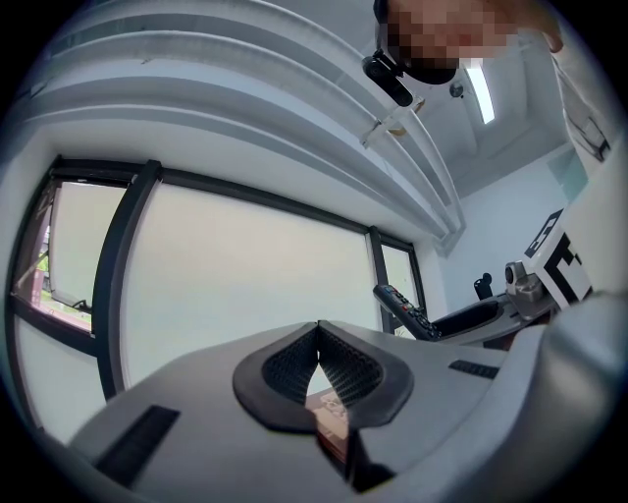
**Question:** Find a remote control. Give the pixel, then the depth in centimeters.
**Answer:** (404,311), 14.7 cm

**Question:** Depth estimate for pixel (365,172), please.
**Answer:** It's roughly 100.9 cm from the lens.

